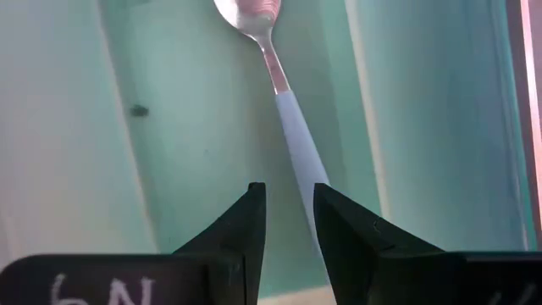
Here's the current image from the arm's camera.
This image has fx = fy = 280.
Horizontally, the silver spoon is offset from the gripper to the left.
The forward distance from the fingertips along the gripper's pointing direction to the silver spoon is 4.0cm.
For the tool tip to get to the light blue handle, move it 0.9cm right, 0.1cm up and 2.6cm forward.
Aligning the fingers with the silver spoon, as seen in the wrist camera, takes a vertical move of 6.9cm up.
